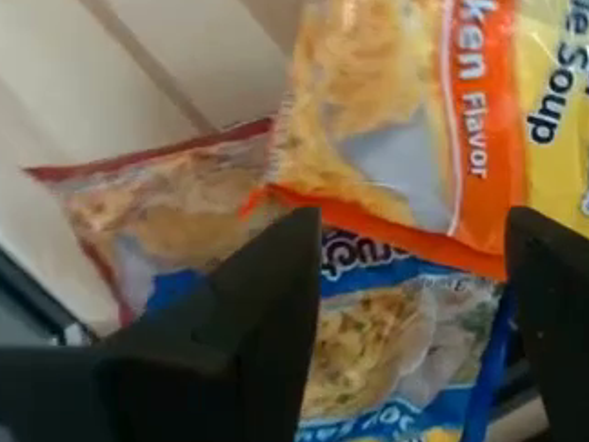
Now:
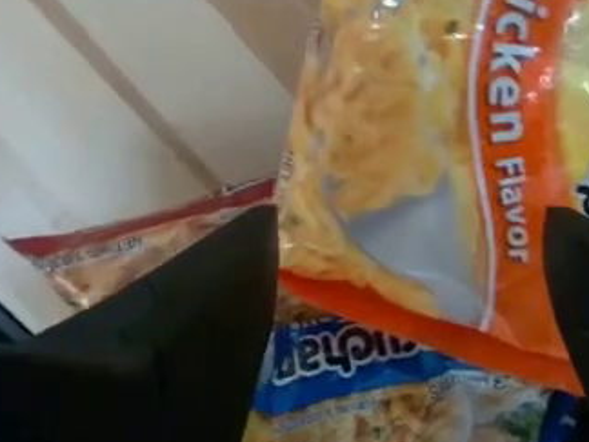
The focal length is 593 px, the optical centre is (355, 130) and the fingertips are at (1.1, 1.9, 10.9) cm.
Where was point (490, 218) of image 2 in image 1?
[457, 142]
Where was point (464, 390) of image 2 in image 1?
[430, 292]
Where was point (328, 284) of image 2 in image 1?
[320, 200]
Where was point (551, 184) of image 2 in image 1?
[507, 115]
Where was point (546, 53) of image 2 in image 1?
[505, 7]
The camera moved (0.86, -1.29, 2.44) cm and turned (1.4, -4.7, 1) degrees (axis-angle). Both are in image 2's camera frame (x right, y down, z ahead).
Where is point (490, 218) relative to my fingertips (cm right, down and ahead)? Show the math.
Match in image 1: (457, 142)
Lens distortion: small
Corrected for the turn = (457, 142) rotated by (-1.4, 4.7, -1) degrees = (508, 155)
Parallax in y = 155 - 218 = -63 px
Pixels from centre = 155 - 130 = 25 px
Depth = (focal length * move down - pixels from centre * move ahead) / parallax = (593 * (-1.29) - 25 * 2.44) / (-63) = (-764.97 - 61) / (-63) = -825.97 / (-63) = 13.1 cm
Right of the camera = (x - centre x) * depth / focal length = (490 - 355) * 13.1 / 593 = 3.0 cm
Down from the camera = (y - centre y) * depth / focal length = (218 - 130) * 13.1 / 593 = 1.9 cm
From the fingertips = (right, down, depth) - fingertips = (3.0, 1.9, 13.1) - (1.1, 1.9, 10.9) = (1.9, 0.0, 2.2) cm
Between the fingers? no
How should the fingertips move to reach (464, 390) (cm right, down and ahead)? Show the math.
Match in image 1: (430, 292)
Lens distortion: small
Corrected for the turn = (430, 292) rotated by (-1.4, 4.7, -1) degrees = (484, 308)
Parallax in y = 308 - 390 = -82 px
Pixels from centre = 308 - 130 = 178 px
Depth = (focal length * move down - pixels from centre * move ahead) / parallax = (593 * (-1.29) - 178 * 2.44) / (-82) = (-764.97 - 434.32) / (-82) = -1199.29 / (-82) = 14.6 cm
Right of the camera = (x - centre x) * depth / focal length = (464 - 355) * 14.6 / 593 = 2.7 cm
Down from the camera = (y - centre y) * depth / focal length = (390 - 130) * 14.6 / 593 = 6.4 cm
From the fingertips = (right, down, depth) - fingertips = (2.7, 6.4, 14.6) - (1.1, 1.9, 10.9) = (1.6, 4.5, 3.7) cm
Between the fingers? no
